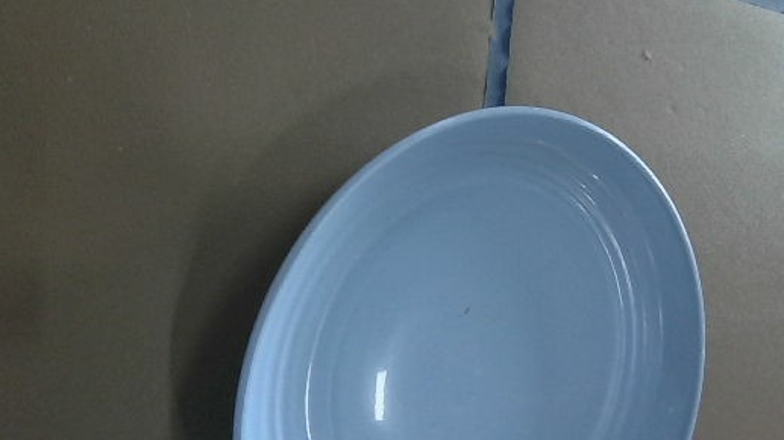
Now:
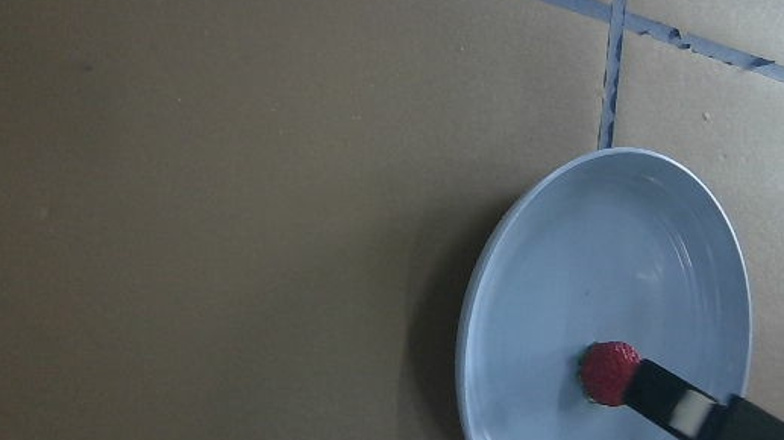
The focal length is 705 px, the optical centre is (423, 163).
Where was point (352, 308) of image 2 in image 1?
[77, 367]
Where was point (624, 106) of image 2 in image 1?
[522, 47]
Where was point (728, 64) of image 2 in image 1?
out of view
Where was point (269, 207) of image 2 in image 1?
out of view
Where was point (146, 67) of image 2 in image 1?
out of view
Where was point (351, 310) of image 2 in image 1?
[75, 369]
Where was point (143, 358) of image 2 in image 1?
out of view
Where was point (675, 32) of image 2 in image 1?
out of view
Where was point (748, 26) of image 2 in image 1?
out of view
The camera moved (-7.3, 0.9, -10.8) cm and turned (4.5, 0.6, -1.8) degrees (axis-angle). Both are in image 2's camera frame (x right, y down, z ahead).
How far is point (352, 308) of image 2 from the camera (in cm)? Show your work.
Match in image 1: (77, 367)
Lens distortion: small
Corrected for the turn = (77, 367) rotated by (-4.5, -0.6, 1.8) degrees = (51, 418)
Disparity in x = 51 - 352 = -301 px
Pixels from centre = 51 - 423 = -372 px
Depth = (focal length * move right - pixels from centre * move ahead) / disparity = (705 * (-7.3) - (-372) * (-10.8)) / (-301) = (-5146.5 - 4017.6) / (-301) = -9164.1 / (-301) = 30.4 cm
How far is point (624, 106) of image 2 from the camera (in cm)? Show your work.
Match in image 1: (522, 47)
Lens distortion: small
Corrected for the turn = (522, 47) rotated by (-4.5, -0.6, 1.8) degrees = (516, 106)
Disparity in x = 516 - 624 = -108 px
Pixels from centre = 516 - 423 = 93 px
Depth = (focal length * move right - pixels from centre * move ahead) / disparity = (705 * (-7.3) - 93 * (-10.8)) / (-108) = (-5146.5 - (-1004.4)) / (-108) = -4142.1 / (-108) = 38.4 cm
